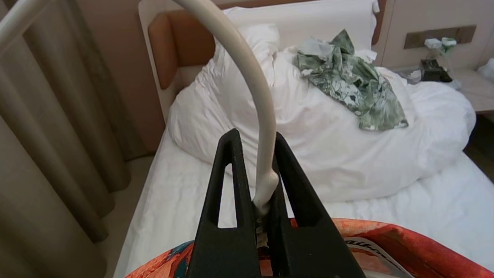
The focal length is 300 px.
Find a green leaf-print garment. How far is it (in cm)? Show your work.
Position in the image: (336, 70)
Opposite edges: (312, 39), (388, 129)
Apparent size = √((388 − 312)² + (129 − 39)²) = 118 px
Real size ≈ 40.7 cm
Depth = focal length × real size / apparent size = 300 × 40.7 / 118 = 103.5 cm
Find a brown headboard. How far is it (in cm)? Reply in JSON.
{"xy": [180, 37], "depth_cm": 154.8}
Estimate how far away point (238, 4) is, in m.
1.445
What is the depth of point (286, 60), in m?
1.024
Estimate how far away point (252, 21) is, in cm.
126.7
